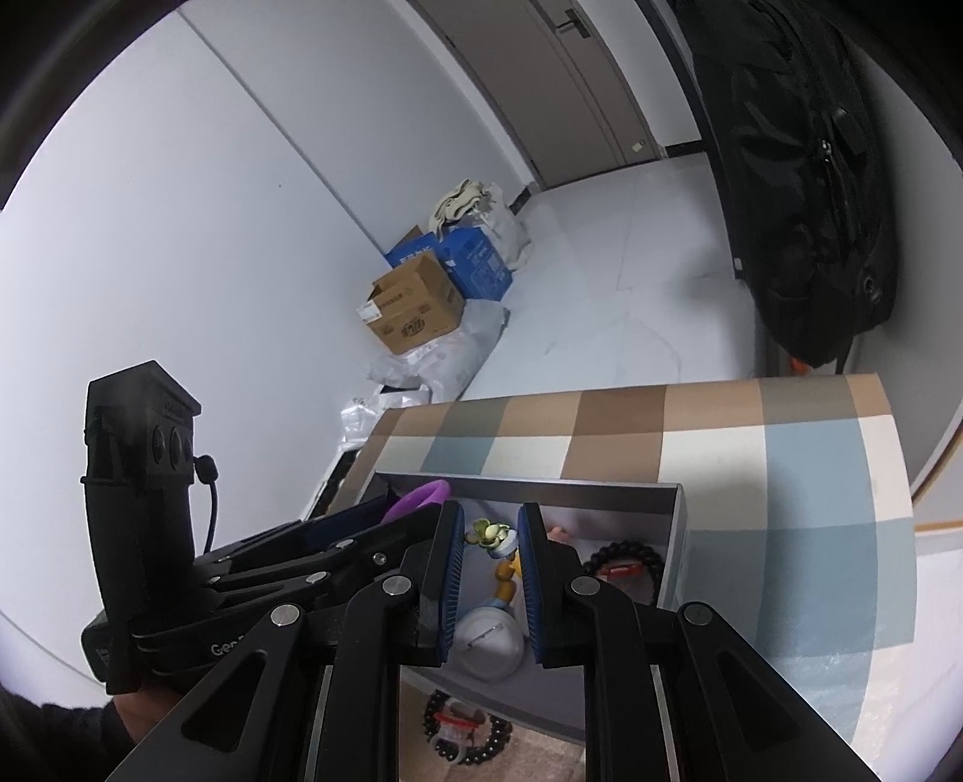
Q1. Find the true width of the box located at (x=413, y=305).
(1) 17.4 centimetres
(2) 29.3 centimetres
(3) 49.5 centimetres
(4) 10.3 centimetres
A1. 2

